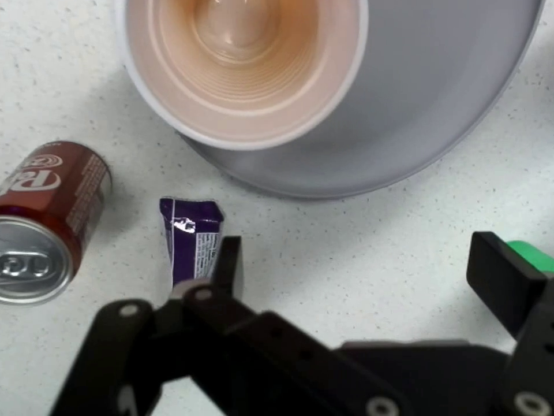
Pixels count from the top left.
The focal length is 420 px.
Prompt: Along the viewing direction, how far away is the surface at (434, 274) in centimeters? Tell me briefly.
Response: Estimated at 39 centimeters.

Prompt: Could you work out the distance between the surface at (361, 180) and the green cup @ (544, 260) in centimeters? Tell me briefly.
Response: Close to 18 centimeters.

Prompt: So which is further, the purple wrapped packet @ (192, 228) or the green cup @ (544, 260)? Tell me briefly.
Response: The green cup is deeper.

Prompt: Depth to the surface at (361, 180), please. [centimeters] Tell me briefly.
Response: 32 centimeters, roughly.

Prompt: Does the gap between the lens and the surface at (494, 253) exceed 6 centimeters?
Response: Yes

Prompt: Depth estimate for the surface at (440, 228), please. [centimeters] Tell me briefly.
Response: 37 centimeters or so.

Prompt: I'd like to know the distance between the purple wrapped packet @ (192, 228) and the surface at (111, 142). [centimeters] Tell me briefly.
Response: About 8 centimeters apart.

